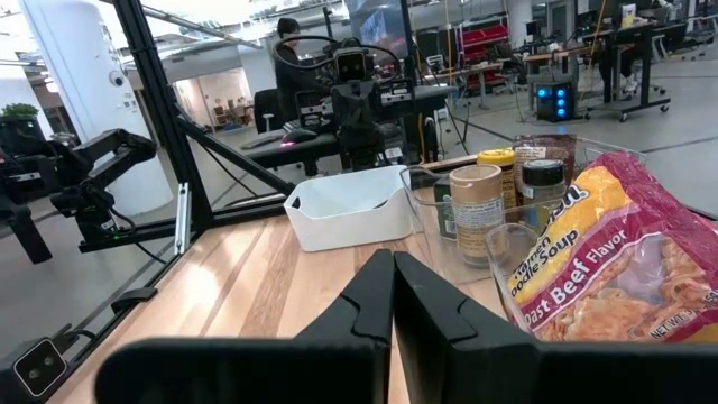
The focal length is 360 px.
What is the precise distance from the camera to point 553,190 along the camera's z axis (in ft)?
1.352

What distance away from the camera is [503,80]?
17.863 feet

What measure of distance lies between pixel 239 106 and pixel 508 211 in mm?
5027

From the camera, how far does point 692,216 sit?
18.3 cm

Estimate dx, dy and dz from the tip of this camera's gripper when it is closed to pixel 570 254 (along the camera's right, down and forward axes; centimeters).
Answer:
(10.7, 0.9, 9.3)

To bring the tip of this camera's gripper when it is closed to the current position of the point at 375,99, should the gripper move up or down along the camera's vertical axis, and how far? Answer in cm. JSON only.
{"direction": "up", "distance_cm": 17.8}

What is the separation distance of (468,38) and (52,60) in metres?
4.661

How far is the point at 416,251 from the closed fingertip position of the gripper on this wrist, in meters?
0.411

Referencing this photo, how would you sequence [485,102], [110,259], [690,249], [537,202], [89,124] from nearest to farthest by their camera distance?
1. [690,249]
2. [537,202]
3. [110,259]
4. [89,124]
5. [485,102]

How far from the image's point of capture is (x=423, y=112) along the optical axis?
1226 millimetres

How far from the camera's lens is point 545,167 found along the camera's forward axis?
40.9 cm

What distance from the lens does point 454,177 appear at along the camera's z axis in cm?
41.6

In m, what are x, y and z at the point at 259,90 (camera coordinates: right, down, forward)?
(-1.326, -1.523, 4.826)

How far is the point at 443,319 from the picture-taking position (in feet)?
0.214

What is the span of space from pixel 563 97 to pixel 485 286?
16.777ft

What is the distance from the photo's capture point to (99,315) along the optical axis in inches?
84.18

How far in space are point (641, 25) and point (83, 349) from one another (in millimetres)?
5368

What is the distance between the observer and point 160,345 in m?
0.035

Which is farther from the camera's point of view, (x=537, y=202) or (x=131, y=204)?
(x=131, y=204)

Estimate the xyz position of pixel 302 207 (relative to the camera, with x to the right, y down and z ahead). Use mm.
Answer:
(-100, 4, 642)

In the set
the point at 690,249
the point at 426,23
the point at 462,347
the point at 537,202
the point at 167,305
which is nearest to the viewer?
the point at 462,347

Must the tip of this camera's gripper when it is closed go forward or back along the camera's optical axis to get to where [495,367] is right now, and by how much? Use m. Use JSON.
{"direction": "back", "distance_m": 0.066}

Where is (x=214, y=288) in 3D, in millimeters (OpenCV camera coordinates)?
(-207, 121, 520)

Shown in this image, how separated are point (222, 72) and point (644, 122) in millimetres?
5035

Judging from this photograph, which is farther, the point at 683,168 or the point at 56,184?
the point at 683,168

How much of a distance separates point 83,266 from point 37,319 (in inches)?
31.12
